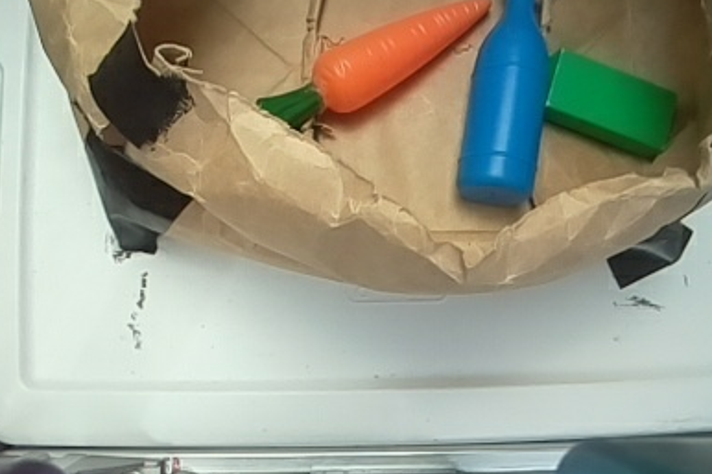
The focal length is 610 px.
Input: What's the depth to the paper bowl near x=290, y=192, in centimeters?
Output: 17.0 centimeters.
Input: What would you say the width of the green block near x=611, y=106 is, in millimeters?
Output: 33 millimeters.
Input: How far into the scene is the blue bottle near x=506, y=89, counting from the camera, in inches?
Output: 10.2 inches.
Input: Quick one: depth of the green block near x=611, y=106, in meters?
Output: 0.270 meters.
